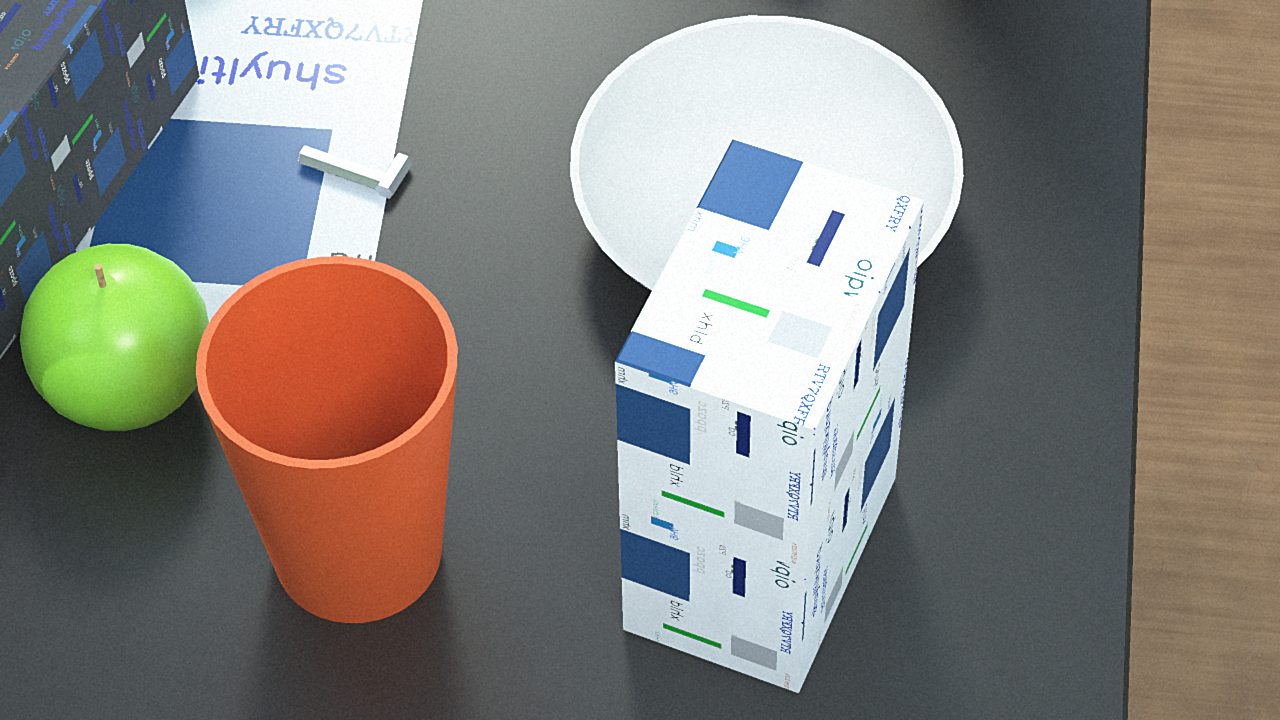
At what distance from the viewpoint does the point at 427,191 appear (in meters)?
1.122

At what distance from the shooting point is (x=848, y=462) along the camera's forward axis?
944 millimetres

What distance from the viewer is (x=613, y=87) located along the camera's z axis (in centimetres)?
111.3

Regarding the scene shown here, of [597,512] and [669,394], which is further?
[597,512]

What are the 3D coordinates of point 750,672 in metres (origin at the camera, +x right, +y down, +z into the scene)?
(0.036, 0.103, 0.998)

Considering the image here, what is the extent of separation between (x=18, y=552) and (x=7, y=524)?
0.041 feet

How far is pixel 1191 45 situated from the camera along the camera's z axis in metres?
2.153

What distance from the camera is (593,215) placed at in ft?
3.545

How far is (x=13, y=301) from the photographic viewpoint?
1.072m

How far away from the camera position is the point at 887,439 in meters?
1.002

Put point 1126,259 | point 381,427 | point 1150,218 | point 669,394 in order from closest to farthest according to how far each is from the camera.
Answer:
point 669,394
point 381,427
point 1126,259
point 1150,218

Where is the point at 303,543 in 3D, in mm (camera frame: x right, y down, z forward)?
(-107, 58, 966)

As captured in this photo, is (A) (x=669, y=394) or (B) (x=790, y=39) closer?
(A) (x=669, y=394)

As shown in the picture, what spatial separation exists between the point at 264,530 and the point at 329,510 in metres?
0.045

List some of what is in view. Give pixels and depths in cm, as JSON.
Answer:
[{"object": "cup", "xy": [331, 398], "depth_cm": 100.9}]

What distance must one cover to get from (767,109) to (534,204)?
0.312 feet

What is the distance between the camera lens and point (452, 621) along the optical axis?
1.015m

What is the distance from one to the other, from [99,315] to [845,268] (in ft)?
0.876
